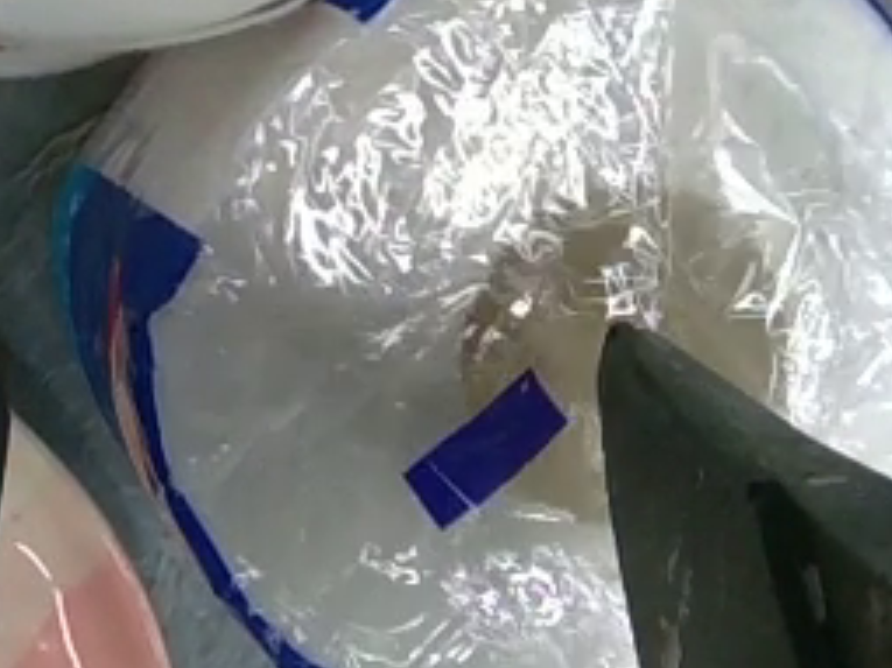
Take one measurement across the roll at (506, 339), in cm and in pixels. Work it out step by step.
True size ≈ 9.6 cm
Edges: (228, 597), (870, 4)
Size in pixels = √((870 − 228)² + (597 − 4)²) = 874 px
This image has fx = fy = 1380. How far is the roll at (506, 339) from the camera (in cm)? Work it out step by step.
Distance from the camera = focal length × true size ÷ size in pixels = 1380 × 9.6 ÷ 874 = 15.2 cm
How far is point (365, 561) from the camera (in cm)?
14.3
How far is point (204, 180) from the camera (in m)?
0.142
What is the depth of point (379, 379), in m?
0.144
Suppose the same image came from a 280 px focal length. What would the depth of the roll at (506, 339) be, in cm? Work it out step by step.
Distance from the camera = focal length × true size ÷ size in pixels = 280 × 9.6 ÷ 874 = 3.1 cm
